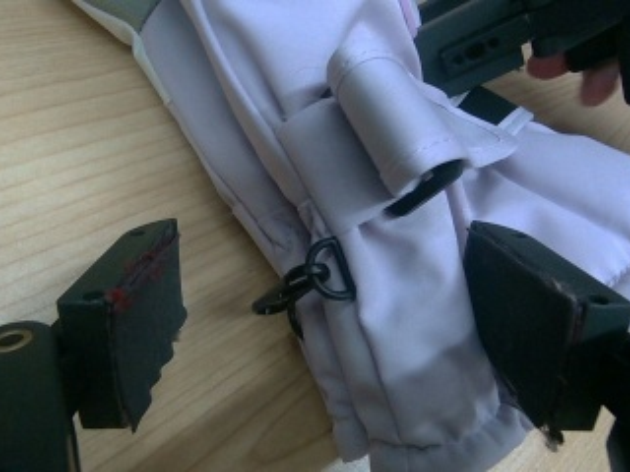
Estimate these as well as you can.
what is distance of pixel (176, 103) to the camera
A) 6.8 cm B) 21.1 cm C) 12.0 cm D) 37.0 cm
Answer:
C
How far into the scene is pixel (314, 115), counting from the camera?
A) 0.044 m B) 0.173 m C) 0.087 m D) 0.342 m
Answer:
C
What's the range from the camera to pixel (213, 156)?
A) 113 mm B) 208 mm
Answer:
A
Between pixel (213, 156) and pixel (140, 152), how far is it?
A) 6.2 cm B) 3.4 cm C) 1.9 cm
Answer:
B
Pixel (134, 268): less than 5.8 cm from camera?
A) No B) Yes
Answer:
A
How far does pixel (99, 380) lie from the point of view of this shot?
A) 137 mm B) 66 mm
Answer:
B
